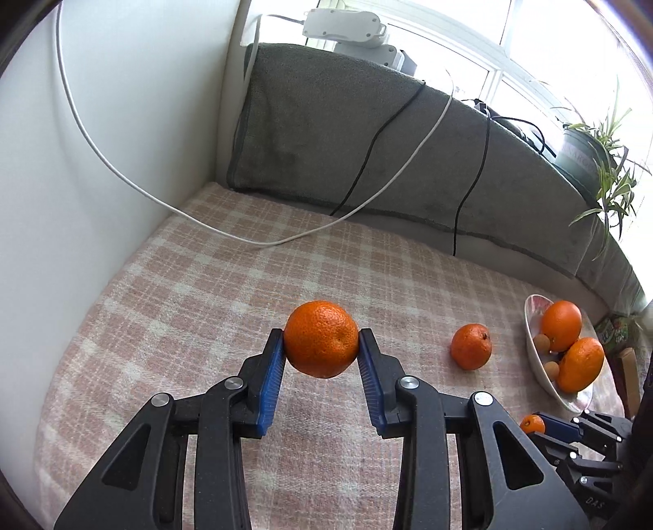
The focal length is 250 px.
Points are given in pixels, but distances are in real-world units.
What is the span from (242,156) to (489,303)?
366mm

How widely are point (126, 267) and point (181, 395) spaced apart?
12.5 cm

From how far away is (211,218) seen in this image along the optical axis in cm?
24.5

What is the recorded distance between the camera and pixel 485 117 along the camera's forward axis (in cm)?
22.3

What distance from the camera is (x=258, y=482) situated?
0.320 ft

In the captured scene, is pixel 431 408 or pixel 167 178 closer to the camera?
pixel 431 408

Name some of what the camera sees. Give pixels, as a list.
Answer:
- potted plant (592, 151)

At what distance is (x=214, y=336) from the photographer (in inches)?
6.27

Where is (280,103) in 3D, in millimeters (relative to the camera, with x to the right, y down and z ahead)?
(-51, -201, 251)

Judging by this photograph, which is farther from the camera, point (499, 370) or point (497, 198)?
point (497, 198)

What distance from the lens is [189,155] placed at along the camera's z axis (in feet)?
0.769

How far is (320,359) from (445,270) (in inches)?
9.67

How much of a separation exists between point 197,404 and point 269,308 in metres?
0.123

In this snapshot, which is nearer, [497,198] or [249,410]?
[249,410]

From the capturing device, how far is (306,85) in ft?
0.762

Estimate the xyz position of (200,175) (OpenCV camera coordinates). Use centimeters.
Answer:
(-15.4, -12.0, 27.4)

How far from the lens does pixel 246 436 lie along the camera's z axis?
0.208 ft

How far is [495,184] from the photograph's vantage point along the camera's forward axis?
0.275 metres
